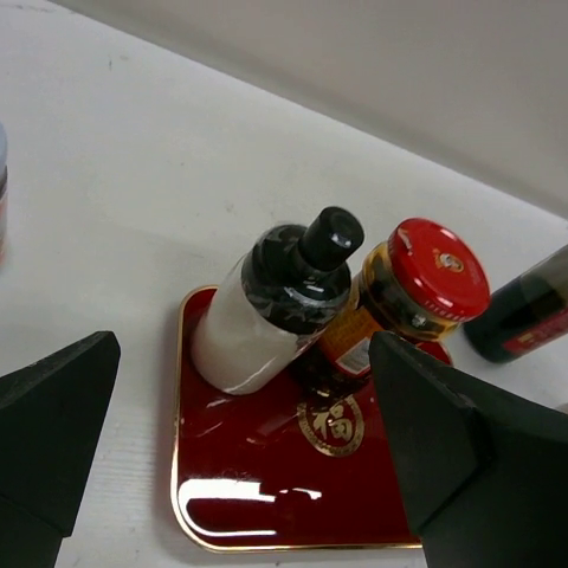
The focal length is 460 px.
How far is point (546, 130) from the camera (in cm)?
62.0
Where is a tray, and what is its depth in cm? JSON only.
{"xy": [273, 473], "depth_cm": 29.1}
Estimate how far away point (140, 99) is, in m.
0.435
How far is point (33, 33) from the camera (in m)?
0.421
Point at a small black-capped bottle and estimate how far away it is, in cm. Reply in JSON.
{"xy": [286, 289], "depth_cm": 22.7}
